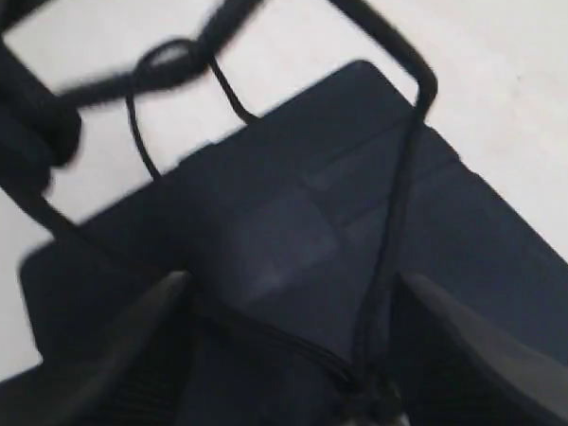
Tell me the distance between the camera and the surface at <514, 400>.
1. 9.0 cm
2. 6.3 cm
2
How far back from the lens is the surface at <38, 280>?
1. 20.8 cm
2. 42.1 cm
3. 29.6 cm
3
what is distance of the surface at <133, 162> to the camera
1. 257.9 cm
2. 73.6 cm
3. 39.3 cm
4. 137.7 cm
3
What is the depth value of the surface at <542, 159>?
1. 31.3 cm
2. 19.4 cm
1
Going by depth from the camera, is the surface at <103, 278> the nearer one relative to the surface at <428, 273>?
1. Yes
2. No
2
